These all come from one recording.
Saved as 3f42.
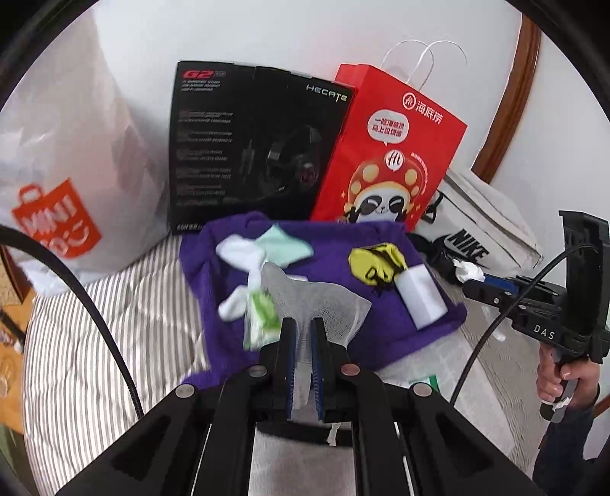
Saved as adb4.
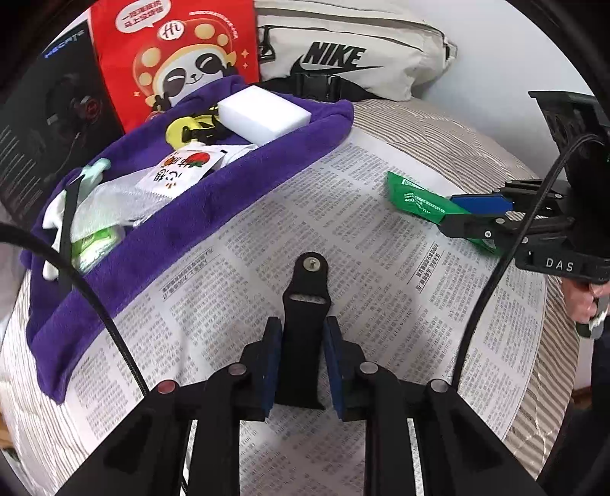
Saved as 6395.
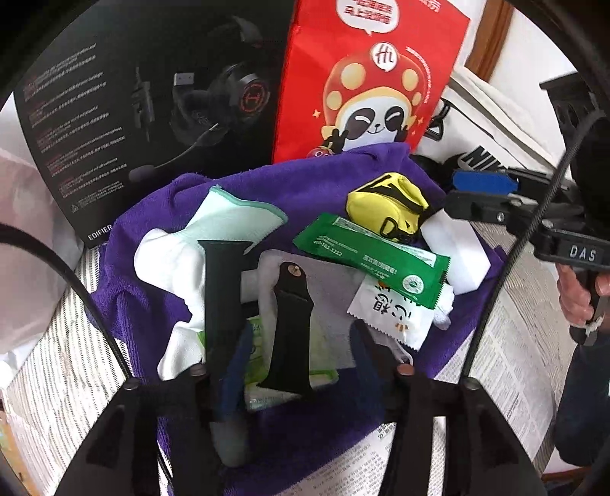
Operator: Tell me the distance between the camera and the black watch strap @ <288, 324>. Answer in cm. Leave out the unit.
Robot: 12.8
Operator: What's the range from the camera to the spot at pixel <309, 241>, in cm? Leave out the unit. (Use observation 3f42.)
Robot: 34.4
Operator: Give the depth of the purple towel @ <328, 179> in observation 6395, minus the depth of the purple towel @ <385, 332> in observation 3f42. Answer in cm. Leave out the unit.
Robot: -4.3
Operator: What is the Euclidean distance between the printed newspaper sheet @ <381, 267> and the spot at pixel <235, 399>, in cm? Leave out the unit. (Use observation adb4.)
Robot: 11.4
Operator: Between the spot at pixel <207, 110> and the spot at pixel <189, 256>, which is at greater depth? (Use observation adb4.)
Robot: spot at pixel <207, 110>
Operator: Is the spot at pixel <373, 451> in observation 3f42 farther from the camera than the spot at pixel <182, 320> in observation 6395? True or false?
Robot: False.
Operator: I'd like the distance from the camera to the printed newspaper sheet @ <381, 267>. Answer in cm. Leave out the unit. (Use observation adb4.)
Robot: 14.3
